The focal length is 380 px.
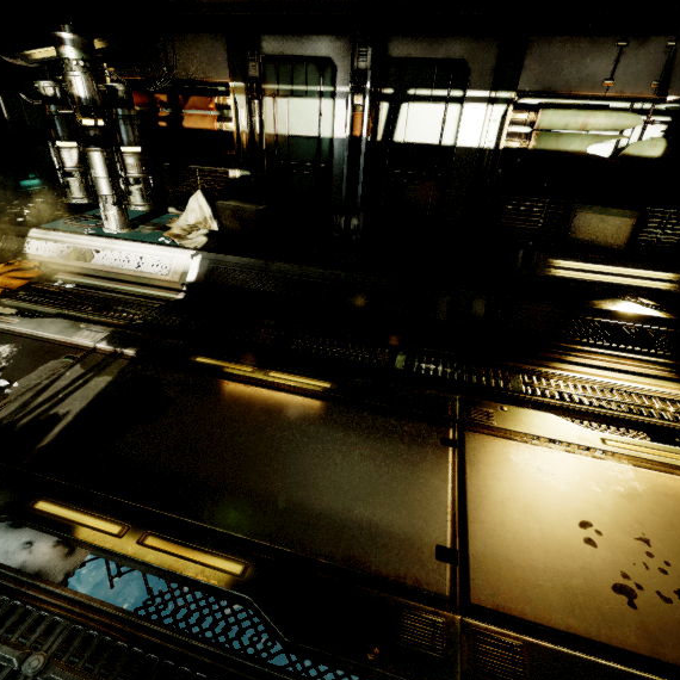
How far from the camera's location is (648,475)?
2.81 meters

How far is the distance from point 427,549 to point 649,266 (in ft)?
14.7

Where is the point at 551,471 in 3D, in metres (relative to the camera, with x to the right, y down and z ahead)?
(1.53, 0.96, 2.78)

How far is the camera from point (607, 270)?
4.73 m

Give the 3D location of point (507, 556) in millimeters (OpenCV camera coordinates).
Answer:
(966, 1258, 2203)

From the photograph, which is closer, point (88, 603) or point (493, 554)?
point (88, 603)

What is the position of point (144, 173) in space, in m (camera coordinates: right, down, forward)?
(-2.76, -2.34, 5.38)

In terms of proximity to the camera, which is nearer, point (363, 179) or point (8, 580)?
point (8, 580)

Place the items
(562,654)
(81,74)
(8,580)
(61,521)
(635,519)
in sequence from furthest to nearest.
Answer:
(81,74), (635,519), (61,521), (8,580), (562,654)

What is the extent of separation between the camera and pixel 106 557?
2081mm

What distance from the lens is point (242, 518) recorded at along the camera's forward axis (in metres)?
2.30

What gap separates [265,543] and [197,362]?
2.00 metres

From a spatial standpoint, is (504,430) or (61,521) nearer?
(61,521)

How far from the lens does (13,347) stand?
376 centimetres

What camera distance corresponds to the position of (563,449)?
2.99 meters

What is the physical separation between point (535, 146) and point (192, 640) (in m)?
6.30

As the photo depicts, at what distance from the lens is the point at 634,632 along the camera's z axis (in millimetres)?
1903

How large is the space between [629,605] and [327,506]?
1.69 meters

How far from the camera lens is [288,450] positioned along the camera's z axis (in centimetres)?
280

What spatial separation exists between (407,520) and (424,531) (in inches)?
4.5

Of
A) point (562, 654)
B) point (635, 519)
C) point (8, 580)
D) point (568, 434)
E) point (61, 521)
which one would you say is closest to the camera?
point (562, 654)

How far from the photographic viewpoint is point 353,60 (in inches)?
206

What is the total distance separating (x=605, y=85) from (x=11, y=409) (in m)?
7.19
